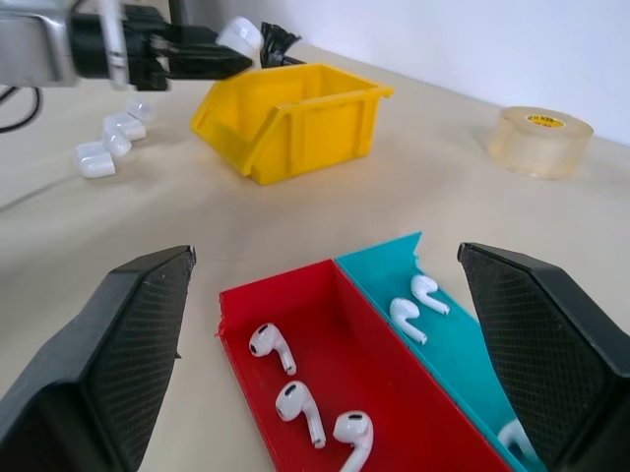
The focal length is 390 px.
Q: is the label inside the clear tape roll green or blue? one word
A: Yellow
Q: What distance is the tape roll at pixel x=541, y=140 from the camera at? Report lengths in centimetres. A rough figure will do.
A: 42
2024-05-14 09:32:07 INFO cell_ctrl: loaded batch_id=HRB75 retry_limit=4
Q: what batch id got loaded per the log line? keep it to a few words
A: Batch HRB75
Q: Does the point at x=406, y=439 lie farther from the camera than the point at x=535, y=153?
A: no
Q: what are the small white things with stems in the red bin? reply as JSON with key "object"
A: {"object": "wireless earbuds"}
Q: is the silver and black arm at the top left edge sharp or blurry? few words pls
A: Blurry, out of focus
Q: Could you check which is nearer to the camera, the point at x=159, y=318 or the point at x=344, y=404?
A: point at x=159, y=318
